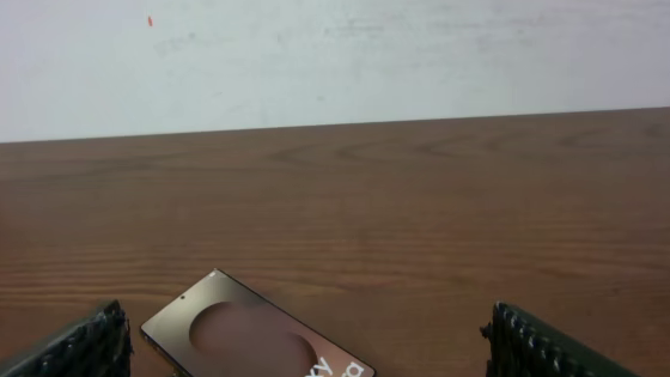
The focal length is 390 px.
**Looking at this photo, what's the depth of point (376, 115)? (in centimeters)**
61.2

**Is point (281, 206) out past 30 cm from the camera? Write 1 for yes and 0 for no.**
1

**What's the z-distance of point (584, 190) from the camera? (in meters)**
0.445

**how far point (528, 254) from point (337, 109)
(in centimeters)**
34.8

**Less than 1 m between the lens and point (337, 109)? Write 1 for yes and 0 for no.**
1

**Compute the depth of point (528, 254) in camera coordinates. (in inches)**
14.2

